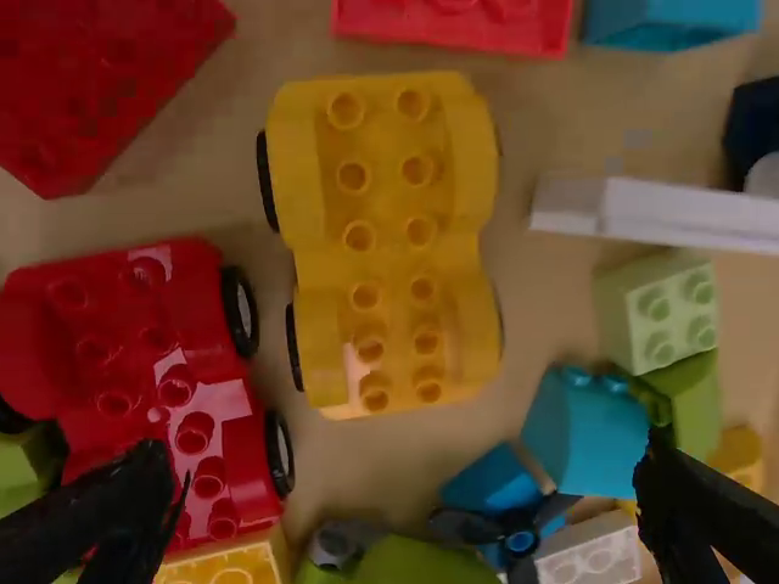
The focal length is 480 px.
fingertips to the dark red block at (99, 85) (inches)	4
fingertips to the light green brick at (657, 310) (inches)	4
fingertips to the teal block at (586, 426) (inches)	4
